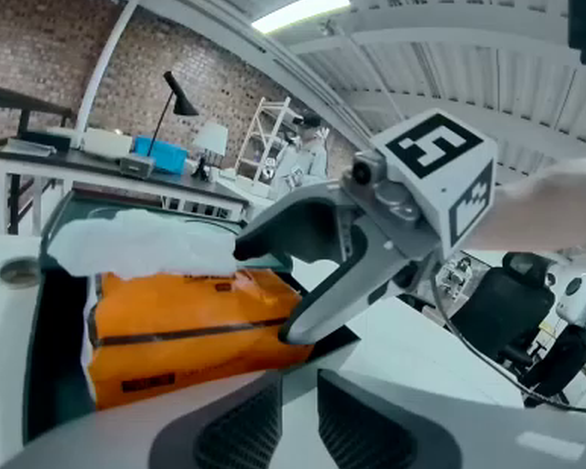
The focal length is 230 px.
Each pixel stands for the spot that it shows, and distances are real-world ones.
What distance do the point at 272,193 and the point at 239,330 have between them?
159.8cm

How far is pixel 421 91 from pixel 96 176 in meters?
3.896

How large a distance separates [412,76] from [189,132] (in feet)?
10.078

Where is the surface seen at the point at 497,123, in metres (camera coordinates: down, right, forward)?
(-1.571, 2.704, 2.320)

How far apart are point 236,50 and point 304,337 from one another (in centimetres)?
378.0

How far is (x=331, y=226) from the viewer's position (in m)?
0.209

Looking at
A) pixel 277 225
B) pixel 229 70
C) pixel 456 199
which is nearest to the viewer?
pixel 456 199

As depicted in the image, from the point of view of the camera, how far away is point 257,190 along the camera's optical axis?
1620 millimetres

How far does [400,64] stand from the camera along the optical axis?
8.137 ft

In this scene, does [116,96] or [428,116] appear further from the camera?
[116,96]

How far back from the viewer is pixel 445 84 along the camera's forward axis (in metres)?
2.420

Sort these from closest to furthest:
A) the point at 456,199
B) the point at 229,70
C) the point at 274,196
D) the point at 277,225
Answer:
1. the point at 456,199
2. the point at 277,225
3. the point at 274,196
4. the point at 229,70

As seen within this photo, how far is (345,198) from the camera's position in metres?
0.185

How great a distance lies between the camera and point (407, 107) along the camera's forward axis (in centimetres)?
322.9

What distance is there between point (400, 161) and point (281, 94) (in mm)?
3960

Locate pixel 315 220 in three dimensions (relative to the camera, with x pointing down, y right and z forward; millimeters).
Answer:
(-13, 20, 212)

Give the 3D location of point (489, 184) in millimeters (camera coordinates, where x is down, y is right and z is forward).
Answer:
(-39, 137, 130)

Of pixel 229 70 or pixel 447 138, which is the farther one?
pixel 229 70

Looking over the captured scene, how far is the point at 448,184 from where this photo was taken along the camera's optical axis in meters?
0.119

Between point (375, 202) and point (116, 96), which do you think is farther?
point (116, 96)

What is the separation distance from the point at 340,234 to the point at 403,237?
7.0 centimetres

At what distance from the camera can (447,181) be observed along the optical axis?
0.394 ft

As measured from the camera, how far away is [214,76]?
2.721 metres
